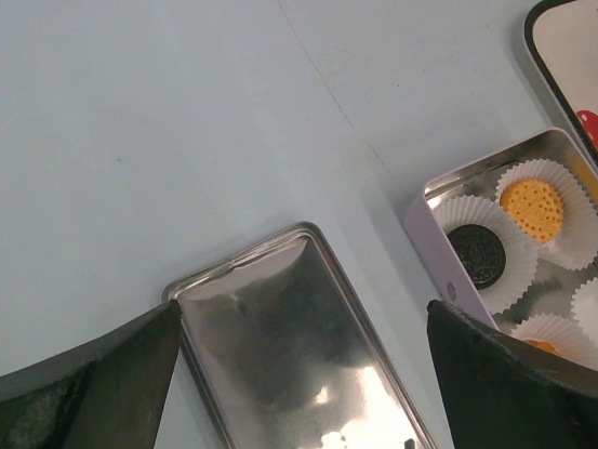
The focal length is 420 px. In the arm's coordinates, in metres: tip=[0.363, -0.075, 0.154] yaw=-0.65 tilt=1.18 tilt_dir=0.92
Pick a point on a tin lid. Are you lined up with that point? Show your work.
Tin lid: pixel (588, 45)
Going straight down, the gripper lands at: (301, 352)
Error right in the image ≈ 0.245 m
Error up in the image ≈ 0.256 m
Image right, in the arm's axes = (cos(yaw), sin(yaw)) = (cos(-0.65), sin(-0.65)) = (0.796, -0.605)
Image up, in the arm's axes = (-sin(yaw), cos(yaw)) = (0.605, 0.796)
Move = error right × image right + error up × image up = 0.245 × (0.796, -0.605) + 0.256 × (0.605, 0.796) = (0.350, 0.056) m
Target = tip + move = (0.363, -0.075) + (0.350, 0.056) = (0.713, -0.019) m
Distance to move = √(0.350² + 0.056²) = 0.354 m
Lined up (within 0.02 m)? 0.354 ≥ 0.02, so no
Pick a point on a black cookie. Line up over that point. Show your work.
Black cookie: pixel (480, 249)
Going straight down, the gripper lands at: (301, 352)
Error right in the image ≈ 0.125 m
Error up in the image ≈ 0.070 m
Image right, in the arm's axes = (cos(yaw), sin(yaw)) = (cos(-0.65), sin(-0.65)) = (0.796, -0.605)
Image up, in the arm's axes = (-sin(yaw), cos(yaw)) = (0.605, 0.796)
Move = error right × image right + error up × image up = 0.125 × (0.796, -0.605) + 0.070 × (0.605, 0.796) = (0.142, -0.020) m
Target = tip + move = (0.363, -0.075) + (0.142, -0.020) = (0.505, -0.095) m
Distance to move = √(0.142² + (-0.020)²) = 0.143 m
Already lined up (within 0.02 m)? 0.143 ≥ 0.02, so no
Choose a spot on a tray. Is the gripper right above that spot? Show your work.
Tray: pixel (321, 432)
Going straight down, the gripper lands at: (301, 352)
Error right in the image ≈ 0.013 m
Error up in the image ≈ -0.050 m
Image right, in the arm's axes = (cos(yaw), sin(yaw)) = (cos(-0.65), sin(-0.65)) = (0.796, -0.605)
Image up, in the arm's axes = (-sin(yaw), cos(yaw)) = (0.605, 0.796)
Move = error right × image right + error up × image up = 0.013 × (0.796, -0.605) + (-0.050) × (0.605, 0.796) = (-0.020, -0.048) m
Target = tip + move = (0.363, -0.075) + (-0.020, -0.048) = (0.343, -0.123) m
Distance to move = √((-0.020)² + (-0.048)²) = 0.052 m
Lined up (within 0.02 m)? 0.052 ≥ 0.02, so no
